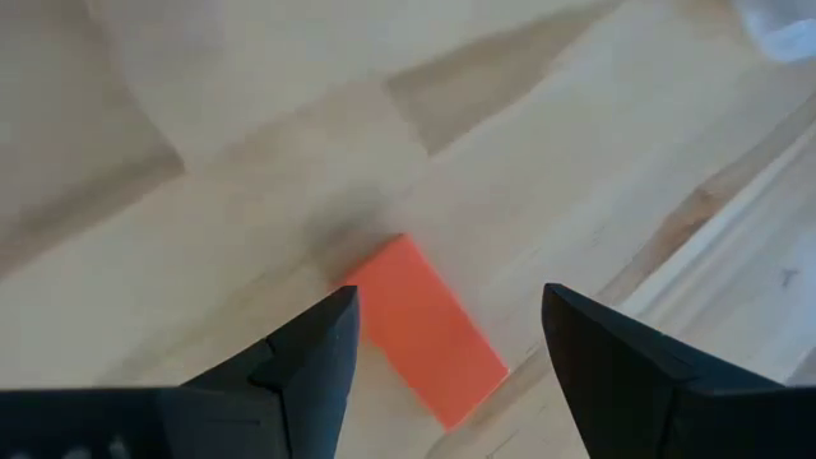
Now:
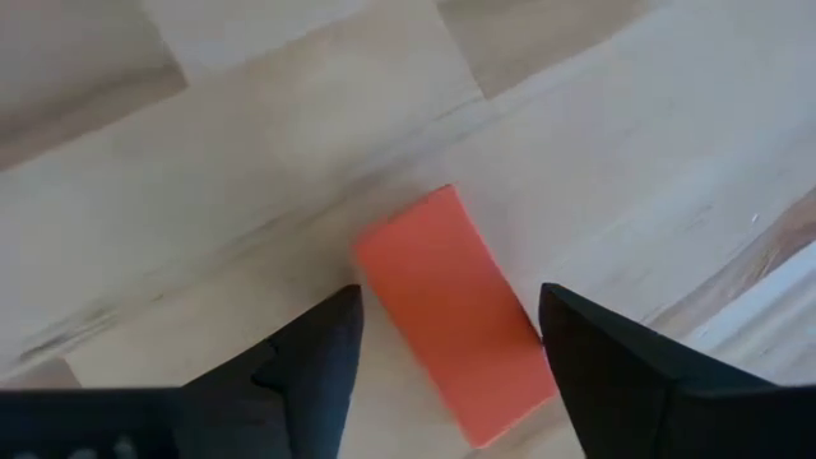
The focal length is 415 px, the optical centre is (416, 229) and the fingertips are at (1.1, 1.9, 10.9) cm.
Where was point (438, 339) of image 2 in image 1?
[412, 353]
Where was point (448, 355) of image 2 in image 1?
[420, 364]
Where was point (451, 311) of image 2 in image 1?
[419, 331]
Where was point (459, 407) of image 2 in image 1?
[432, 400]
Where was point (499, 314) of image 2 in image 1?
[456, 328]
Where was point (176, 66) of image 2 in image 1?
[176, 154]
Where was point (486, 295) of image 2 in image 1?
[444, 315]
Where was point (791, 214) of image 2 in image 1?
[671, 220]
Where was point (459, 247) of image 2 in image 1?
[418, 282]
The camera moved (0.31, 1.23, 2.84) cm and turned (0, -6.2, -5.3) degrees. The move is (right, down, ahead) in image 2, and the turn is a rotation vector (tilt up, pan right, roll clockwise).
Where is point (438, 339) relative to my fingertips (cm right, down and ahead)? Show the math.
In image 1: (412, 353)
Lens distortion: small
With the camera's turn undone = (412, 353) rotated by (0, 6.2, 5.3) degrees = (445, 355)
Disparity in y = 355 − 339 = 16 px
Pixels from centre = 355 − 229 = 126 px
Depth = (focal length × move down − pixels from centre × move ahead) / disparity = (415 × 1.23 − 126 × 2.84) / 16 = (510.45 − 357.84) / 16 = 152.61 / 16 = 9.5 cm
Right of the camera = (x − centre x) × depth / focal length = (438 − 416) × 9.5 / 415 = 0.5 cm
Down from the camera = (y − centre y) × depth / focal length = (339 − 229) × 9.5 / 415 = 2.5 cm
Offset = (right, down, depth) − fingertips = (0.5, 2.5, 9.5) − (1.1, 1.9, 10.9) = (-0.6, 0.6, -1.4) cm
Between the fingers? yes
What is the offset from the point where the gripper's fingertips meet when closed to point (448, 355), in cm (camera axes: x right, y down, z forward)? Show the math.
In image 1: (420, 364)
Lens distortion: small, but the point shifts too little to triangulate reliably
Estimated depth ≈ 9.8 cm
Right of the camera = (x − centre x) × depth / focal length = (448 − 416) × 9.8 / 415 = 0.8 cm
Down from the camera = (y − centre y) × depth / focal length = (355 − 229) × 9.8 / 415 = 3.0 cm
Offset = (right, down, depth) − fingertips = (0.8, 3.0, 9.8) − (1.1, 1.9, 10.9) = (-0.3, 1.1, -1.1) cm
Between the fingers? yes
